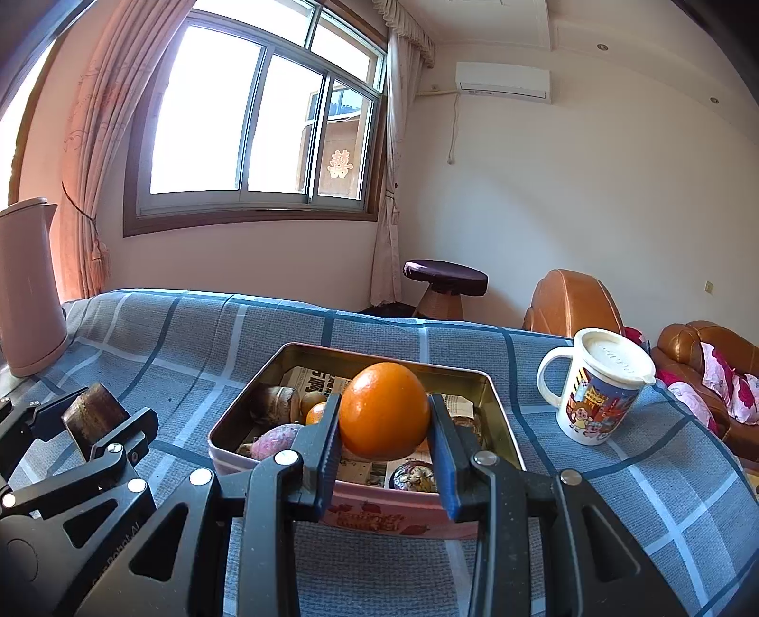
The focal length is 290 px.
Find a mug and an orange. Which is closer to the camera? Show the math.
Mug: at (597, 394), depth ≈ 20.8 cm
Orange: at (384, 410), depth ≈ 9.4 cm
Compare the depths: 9.4 < 20.8
Closer: orange
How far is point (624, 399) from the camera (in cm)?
19.3
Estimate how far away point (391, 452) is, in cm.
9.3
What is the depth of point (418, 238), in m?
2.446
